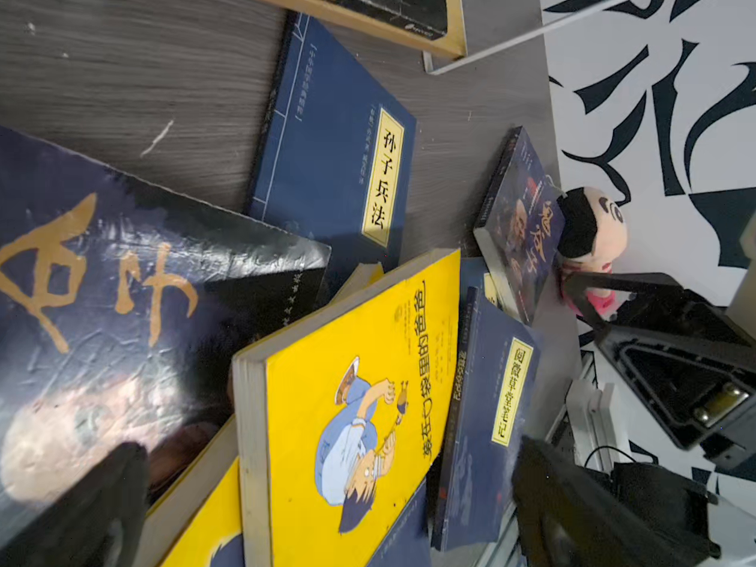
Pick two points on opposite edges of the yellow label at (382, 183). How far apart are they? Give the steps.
True span: about 9.2 cm
Edge pixels: (374, 241), (393, 117)
Span in pixels = sqrt((393 - 374)^2 + (241 - 117)^2) = 125 px
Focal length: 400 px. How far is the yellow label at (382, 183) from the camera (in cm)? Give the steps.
Depth = focal length * true span / span in pixels = 400 * 9.2 / 125 = 29.4 cm
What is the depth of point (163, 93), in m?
0.187
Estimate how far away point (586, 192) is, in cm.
57.5
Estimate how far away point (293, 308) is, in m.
0.202
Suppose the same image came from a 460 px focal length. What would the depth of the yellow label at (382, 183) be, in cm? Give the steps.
Depth = focal length * true span / span in pixels = 460 * 9.2 / 125 = 33.9 cm
